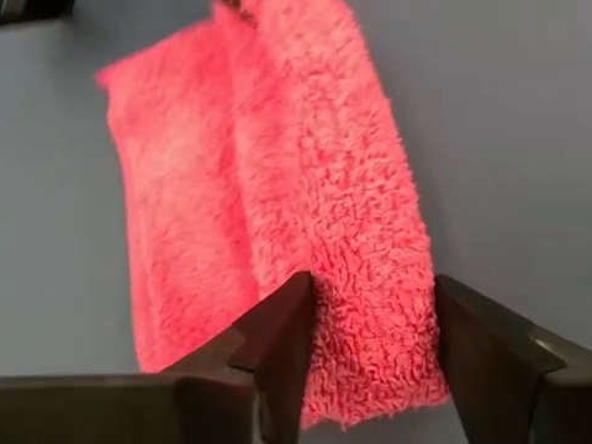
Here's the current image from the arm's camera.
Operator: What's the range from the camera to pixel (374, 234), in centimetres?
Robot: Approximately 9.9 cm.
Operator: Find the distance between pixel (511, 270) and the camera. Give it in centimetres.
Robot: Depth: 11.4 cm.
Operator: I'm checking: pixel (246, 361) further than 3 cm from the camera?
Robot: Yes.
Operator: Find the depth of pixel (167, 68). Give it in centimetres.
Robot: Maybe 15.3 cm.
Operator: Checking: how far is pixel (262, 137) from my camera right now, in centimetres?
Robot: Depth: 12.2 cm.
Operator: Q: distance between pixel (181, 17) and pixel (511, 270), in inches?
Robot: Close to 6.6 in.
